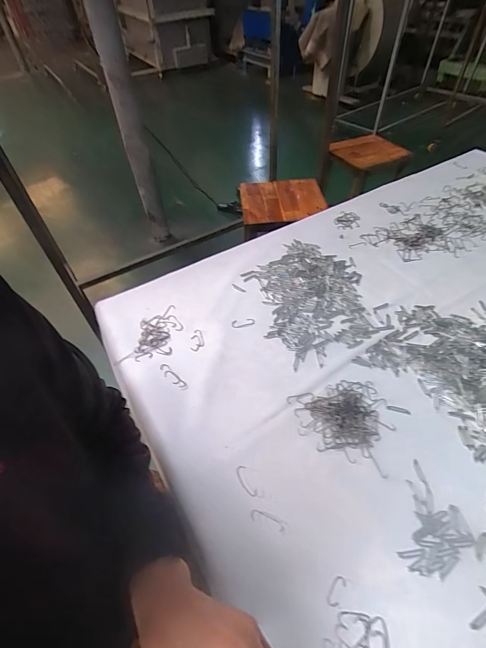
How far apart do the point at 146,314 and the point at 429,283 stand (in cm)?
56.2

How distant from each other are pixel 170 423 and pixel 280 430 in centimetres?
16.1

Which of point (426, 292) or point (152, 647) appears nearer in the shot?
point (152, 647)

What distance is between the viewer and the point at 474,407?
0.47m

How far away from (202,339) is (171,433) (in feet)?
0.57

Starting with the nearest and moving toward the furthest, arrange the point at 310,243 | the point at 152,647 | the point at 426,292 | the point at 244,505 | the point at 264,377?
the point at 152,647, the point at 244,505, the point at 264,377, the point at 426,292, the point at 310,243

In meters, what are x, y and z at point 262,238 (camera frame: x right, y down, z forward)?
(0.045, -0.202, 0.772)

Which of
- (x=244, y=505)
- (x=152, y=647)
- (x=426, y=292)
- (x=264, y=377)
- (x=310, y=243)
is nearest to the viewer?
(x=152, y=647)

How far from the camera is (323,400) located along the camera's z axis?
487mm

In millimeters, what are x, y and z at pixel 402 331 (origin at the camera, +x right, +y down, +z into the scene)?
(282, 13, 575)

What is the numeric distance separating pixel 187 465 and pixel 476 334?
20.29 inches

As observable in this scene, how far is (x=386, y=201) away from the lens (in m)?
0.85

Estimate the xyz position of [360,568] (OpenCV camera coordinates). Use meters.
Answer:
(0.131, 0.273, 0.363)

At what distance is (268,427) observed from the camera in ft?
1.55

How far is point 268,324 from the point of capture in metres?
0.60

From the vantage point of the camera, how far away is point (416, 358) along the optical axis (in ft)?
1.76

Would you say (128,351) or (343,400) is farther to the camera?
(128,351)

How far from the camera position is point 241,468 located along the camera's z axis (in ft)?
1.44

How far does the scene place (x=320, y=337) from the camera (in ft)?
1.89

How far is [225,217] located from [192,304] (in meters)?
1.77

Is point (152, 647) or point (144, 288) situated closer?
point (152, 647)

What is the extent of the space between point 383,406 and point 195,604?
0.36m

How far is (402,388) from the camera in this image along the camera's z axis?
0.51 metres
